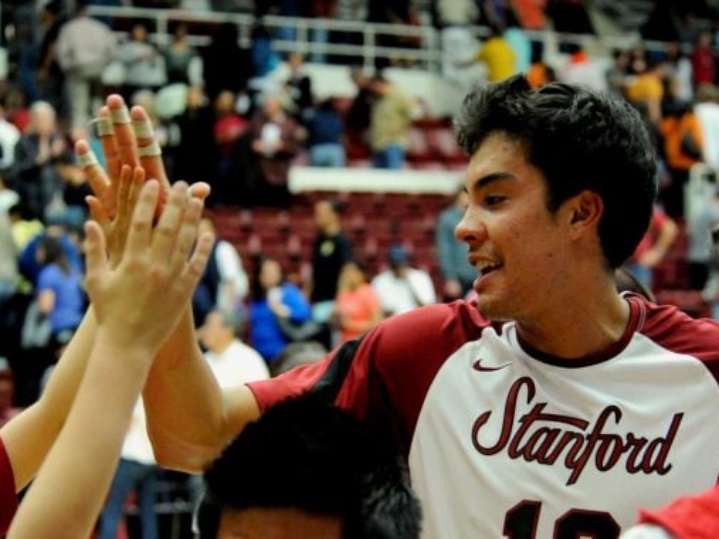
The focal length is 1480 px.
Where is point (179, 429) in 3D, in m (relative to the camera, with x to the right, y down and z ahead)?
(-0.35, 0.31, 2.84)

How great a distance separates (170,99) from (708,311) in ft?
19.8

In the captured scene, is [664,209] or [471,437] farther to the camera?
[664,209]

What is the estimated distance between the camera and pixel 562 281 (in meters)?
2.97

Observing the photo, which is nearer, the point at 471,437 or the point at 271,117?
the point at 471,437

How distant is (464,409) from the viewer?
292cm

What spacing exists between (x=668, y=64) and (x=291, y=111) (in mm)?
5704

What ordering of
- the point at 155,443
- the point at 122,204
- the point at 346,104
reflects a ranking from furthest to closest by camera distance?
1. the point at 346,104
2. the point at 155,443
3. the point at 122,204

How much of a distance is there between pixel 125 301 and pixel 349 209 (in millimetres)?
14700

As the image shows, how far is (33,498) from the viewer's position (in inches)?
80.3

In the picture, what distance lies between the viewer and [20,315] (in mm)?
11567

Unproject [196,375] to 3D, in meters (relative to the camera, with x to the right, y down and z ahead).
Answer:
(-0.31, 0.20, 2.79)

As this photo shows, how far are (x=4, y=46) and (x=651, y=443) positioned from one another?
16.5 m

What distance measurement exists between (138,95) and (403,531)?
13790 millimetres

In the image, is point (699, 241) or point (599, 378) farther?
point (699, 241)

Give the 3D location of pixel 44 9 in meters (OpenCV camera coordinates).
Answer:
(-3.62, -3.00, 16.92)

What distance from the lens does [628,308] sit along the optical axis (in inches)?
121

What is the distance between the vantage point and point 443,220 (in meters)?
13.9

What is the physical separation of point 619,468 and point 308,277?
1132 centimetres

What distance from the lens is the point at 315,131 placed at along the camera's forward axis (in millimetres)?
17056

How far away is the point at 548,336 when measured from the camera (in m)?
2.97

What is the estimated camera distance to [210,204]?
15.5 metres

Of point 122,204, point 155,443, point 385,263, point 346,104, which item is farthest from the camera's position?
point 346,104
